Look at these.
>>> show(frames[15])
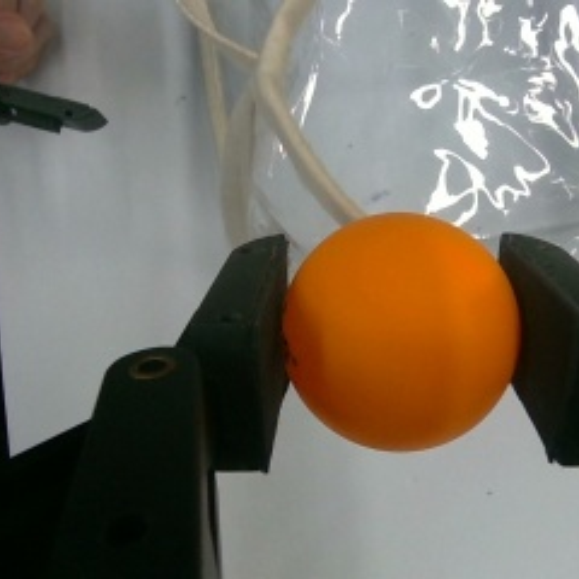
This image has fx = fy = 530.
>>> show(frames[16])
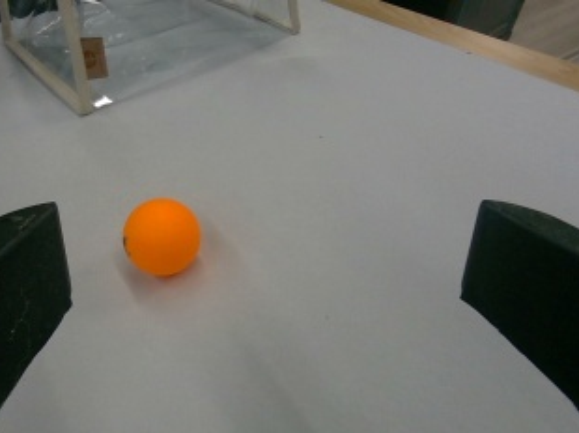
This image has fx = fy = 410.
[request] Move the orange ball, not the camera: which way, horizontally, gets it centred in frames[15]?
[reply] left
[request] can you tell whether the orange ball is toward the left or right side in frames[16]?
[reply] left
